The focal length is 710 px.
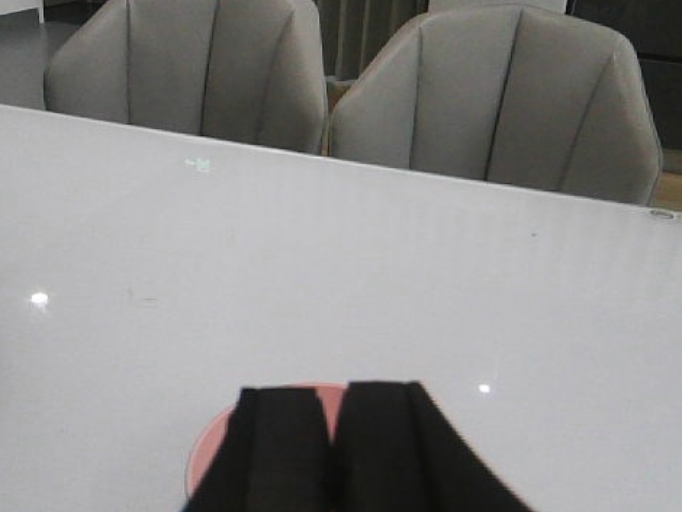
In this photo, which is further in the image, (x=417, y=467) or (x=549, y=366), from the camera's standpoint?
(x=549, y=366)

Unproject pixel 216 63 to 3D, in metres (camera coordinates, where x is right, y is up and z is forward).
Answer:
(-0.215, 0.334, 1.226)

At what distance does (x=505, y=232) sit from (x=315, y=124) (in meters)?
0.439

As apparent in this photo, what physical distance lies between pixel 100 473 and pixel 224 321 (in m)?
0.175

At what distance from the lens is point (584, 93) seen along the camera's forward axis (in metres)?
1.070

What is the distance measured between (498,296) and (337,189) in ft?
0.868

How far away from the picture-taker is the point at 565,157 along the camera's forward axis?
3.587 ft

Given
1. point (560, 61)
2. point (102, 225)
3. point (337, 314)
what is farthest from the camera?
point (560, 61)

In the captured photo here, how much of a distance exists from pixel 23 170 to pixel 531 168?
73.4cm

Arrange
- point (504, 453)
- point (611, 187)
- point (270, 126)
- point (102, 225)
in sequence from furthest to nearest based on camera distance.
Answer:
point (270, 126) > point (611, 187) > point (102, 225) > point (504, 453)

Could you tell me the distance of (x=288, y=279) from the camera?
63.7cm

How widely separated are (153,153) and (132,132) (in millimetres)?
82

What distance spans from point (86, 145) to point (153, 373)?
0.487m

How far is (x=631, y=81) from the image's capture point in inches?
40.68

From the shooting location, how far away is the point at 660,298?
66.2 centimetres

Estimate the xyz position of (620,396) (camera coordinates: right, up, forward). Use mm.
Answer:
(200, -101, 525)

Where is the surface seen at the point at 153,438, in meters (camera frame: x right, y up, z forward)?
(-0.117, -0.114, 0.445)

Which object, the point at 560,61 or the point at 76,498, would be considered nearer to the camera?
the point at 76,498

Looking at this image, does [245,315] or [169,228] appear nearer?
[245,315]

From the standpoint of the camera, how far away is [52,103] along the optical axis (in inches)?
45.97

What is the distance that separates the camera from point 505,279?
66.9 cm

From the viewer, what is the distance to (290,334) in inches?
22.00

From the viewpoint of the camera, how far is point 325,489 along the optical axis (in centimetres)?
9.0
